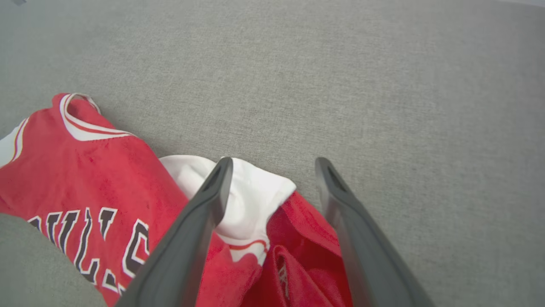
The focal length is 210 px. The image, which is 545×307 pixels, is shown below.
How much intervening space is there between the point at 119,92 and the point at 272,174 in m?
0.21

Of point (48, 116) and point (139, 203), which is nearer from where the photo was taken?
point (139, 203)

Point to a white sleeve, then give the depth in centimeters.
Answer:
(251, 200), 15.5 centimeters

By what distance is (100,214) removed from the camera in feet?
0.52

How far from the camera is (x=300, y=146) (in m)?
0.19

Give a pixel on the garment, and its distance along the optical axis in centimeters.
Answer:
[94,179], 17.1 centimeters

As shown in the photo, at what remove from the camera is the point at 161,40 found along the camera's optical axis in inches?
10.53

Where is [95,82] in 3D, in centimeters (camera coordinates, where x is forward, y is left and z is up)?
(25.2, 22.0, 8.6)

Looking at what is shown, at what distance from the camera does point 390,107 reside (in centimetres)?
19.3

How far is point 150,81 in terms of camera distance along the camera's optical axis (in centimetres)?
23.9

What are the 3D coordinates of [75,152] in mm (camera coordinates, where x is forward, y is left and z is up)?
(186, 181, -1)

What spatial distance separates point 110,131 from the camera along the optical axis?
18.6 cm

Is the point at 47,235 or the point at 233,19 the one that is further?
the point at 233,19

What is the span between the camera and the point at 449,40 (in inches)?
8.74

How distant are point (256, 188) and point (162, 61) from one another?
0.20 metres

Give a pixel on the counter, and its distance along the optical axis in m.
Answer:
(383, 85), 0.203 m

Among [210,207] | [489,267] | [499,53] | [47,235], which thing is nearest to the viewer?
[210,207]

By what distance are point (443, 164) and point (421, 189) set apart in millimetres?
31

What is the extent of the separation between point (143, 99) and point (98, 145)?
72 mm

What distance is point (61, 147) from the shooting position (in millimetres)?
196
